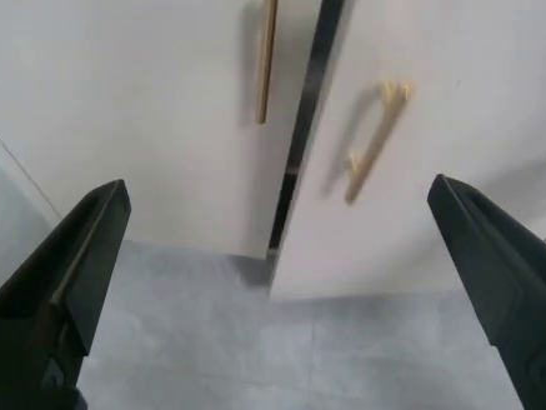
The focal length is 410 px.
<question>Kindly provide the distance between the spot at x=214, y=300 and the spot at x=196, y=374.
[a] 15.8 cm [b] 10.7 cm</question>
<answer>a</answer>
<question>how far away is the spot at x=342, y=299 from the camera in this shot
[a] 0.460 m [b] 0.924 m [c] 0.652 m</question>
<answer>b</answer>
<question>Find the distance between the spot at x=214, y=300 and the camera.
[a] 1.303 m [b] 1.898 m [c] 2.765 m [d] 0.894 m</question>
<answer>d</answer>
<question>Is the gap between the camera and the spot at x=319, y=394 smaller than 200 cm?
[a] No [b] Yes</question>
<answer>b</answer>
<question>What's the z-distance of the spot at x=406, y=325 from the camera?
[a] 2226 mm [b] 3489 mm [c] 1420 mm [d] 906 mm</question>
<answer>d</answer>
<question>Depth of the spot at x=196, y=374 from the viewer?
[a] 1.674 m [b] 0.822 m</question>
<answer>b</answer>
